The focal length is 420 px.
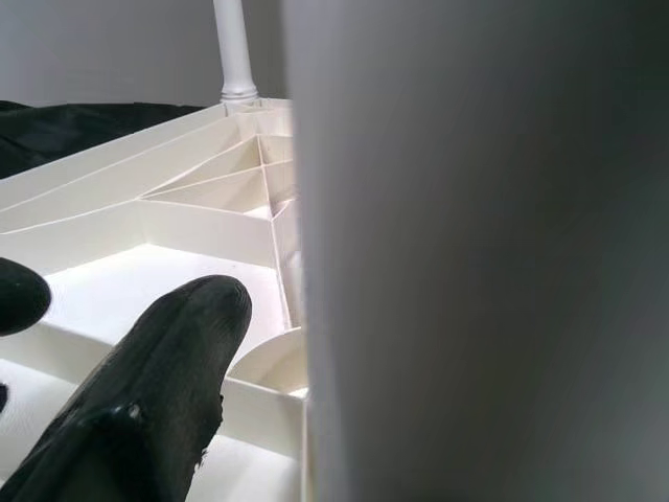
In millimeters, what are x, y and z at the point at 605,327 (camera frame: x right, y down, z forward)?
(45, 13, 69)

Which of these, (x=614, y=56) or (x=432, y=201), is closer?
(x=614, y=56)

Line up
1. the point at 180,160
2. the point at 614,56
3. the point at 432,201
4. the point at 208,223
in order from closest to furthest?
the point at 614,56 → the point at 432,201 → the point at 208,223 → the point at 180,160

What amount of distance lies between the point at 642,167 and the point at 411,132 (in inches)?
1.77

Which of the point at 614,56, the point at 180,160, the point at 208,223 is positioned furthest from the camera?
the point at 180,160

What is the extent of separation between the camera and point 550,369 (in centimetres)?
7.5

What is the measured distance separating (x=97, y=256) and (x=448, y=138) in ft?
0.849

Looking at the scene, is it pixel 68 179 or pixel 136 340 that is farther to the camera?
pixel 68 179

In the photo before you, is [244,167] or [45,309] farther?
[244,167]

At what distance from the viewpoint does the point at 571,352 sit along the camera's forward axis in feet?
0.238

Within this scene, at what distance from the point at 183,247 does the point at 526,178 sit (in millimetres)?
240

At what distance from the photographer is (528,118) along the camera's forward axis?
0.071m

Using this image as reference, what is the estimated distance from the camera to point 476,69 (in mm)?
77

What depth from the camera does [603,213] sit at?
2.61 inches

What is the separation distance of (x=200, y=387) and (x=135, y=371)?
0.014 metres

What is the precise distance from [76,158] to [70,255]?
0.116 metres

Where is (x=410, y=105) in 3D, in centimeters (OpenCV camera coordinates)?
(1.7, -3.2, 9.5)

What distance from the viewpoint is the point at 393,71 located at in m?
0.100

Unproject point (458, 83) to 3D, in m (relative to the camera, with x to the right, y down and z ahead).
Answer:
(0.024, -0.032, 0.081)

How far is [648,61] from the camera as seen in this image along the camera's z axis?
6.1 centimetres

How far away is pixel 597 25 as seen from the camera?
0.064 meters

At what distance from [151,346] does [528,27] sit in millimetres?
81

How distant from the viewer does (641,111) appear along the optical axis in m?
0.062
